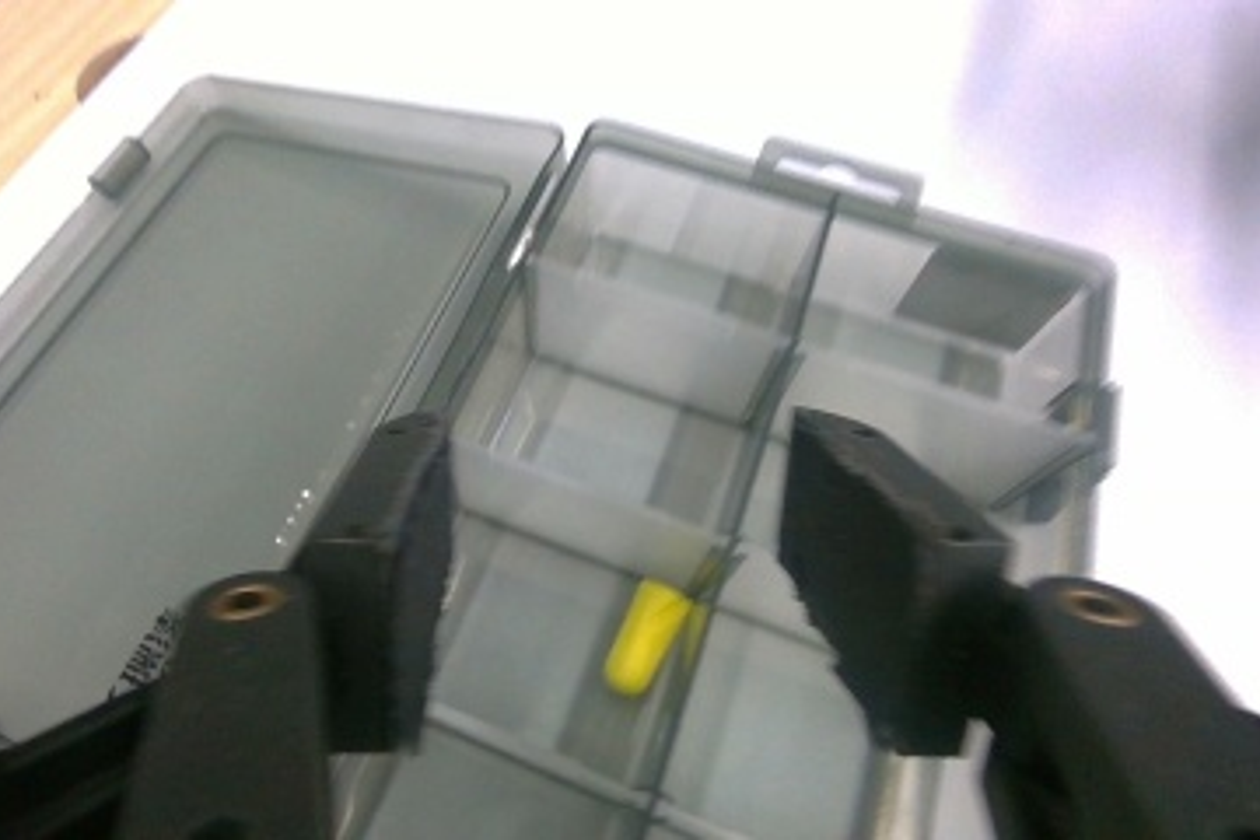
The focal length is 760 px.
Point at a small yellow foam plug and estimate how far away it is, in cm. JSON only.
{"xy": [659, 610], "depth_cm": 17.1}
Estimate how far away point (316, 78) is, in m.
0.267
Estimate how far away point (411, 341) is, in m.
0.214
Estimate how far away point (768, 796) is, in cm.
16.5
